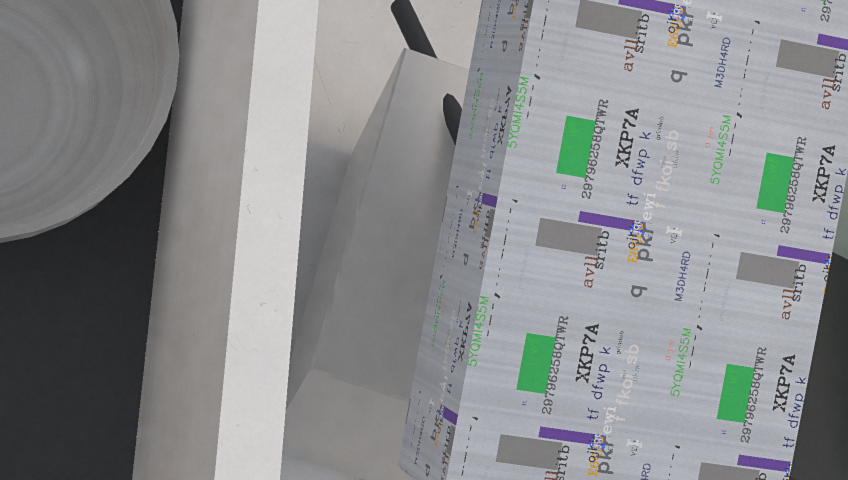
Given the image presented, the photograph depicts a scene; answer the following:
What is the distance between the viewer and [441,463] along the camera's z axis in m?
0.505

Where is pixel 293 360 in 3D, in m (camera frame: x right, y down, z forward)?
(-0.040, 0.037, 0.665)

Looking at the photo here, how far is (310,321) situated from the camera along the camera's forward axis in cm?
64.9

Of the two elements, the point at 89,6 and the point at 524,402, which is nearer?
the point at 524,402

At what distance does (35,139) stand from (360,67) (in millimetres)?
110

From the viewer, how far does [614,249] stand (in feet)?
1.657

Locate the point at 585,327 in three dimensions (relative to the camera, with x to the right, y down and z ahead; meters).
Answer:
(0.037, 0.020, 0.505)

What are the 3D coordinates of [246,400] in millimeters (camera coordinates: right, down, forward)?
(-36, 33, 444)

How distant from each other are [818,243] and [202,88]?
0.177 metres

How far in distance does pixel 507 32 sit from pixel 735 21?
5.3 centimetres

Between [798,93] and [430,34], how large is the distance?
237 mm

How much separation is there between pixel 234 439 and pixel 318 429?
0.199 metres

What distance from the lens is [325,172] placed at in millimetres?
705

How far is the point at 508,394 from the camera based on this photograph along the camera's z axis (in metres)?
0.502

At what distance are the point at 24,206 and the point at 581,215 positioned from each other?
22.9cm

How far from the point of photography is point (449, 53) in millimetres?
731

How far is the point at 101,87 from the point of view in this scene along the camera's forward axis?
0.688 meters

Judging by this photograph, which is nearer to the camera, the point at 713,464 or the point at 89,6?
the point at 713,464

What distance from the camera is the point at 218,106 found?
54.0 centimetres

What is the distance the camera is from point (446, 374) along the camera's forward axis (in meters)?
0.512
